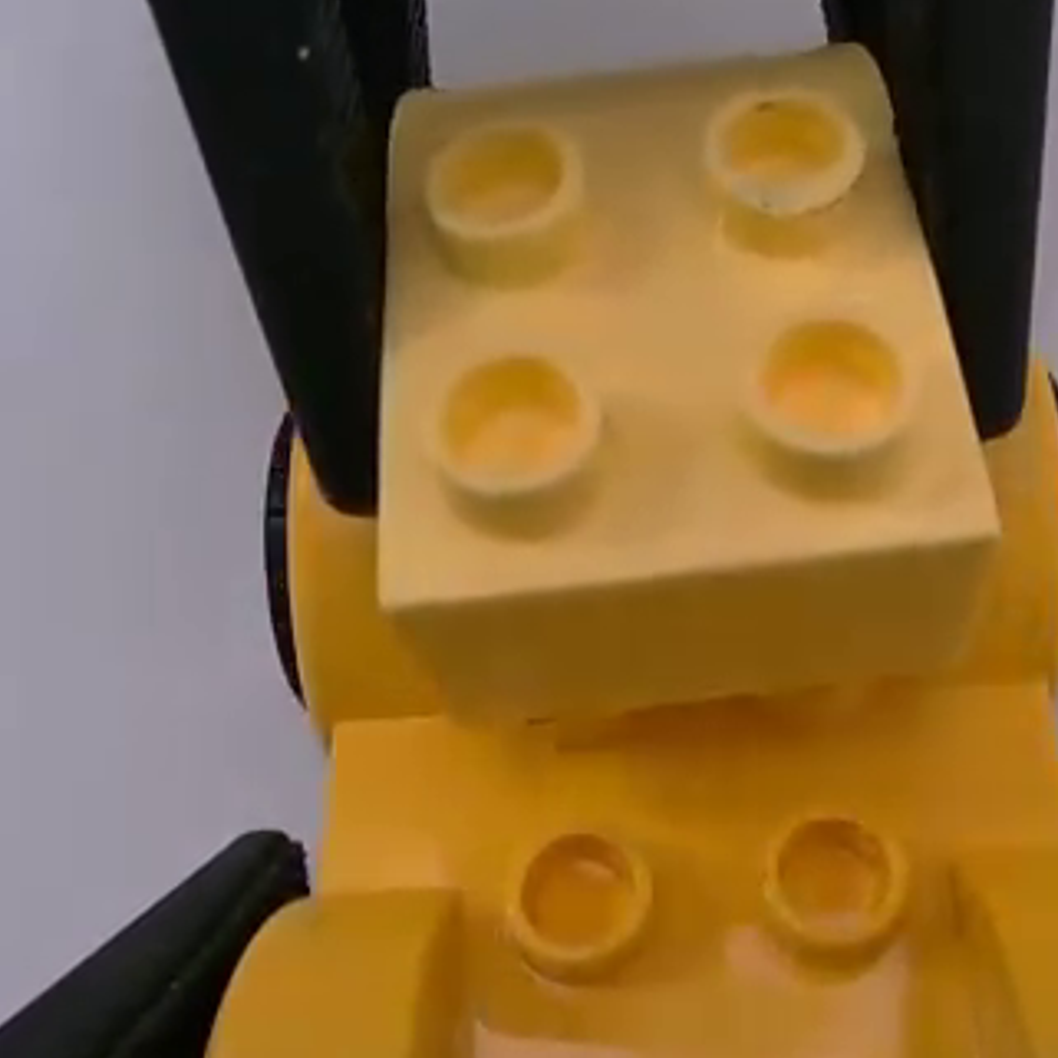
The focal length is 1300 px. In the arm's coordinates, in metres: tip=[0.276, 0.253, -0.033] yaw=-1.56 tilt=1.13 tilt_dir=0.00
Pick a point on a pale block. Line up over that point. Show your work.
Pale block: pixel (677, 364)
Where the gripper would land: (718, 901)
Offset right in the image ≈ -0.003 m
Offset up in the image ≈ 0.017 m
Image right, in the arm's axes = (cos(yaw), sin(yaw)) = (cos(-1.56), sin(-1.56)) = (0.011, -1.000)
Image up, in the arm's axes = (-sin(yaw), cos(yaw)) = (1.000, 0.011)
Move = offset right * image right + offset up * image up = -0.003 * (0.011, -1.000) + 0.017 * (1.000, 0.011) = (0.017, 0.003) m
Target = tip + move = (0.276, 0.253) + (0.017, 0.003) = (0.293, 0.256) m
Distance to move = sqrt(0.017^2 + 0.003^2) = 0.017 m
Lined up before the move (within 0.02 m)? 0.017 < 0.02, so yes
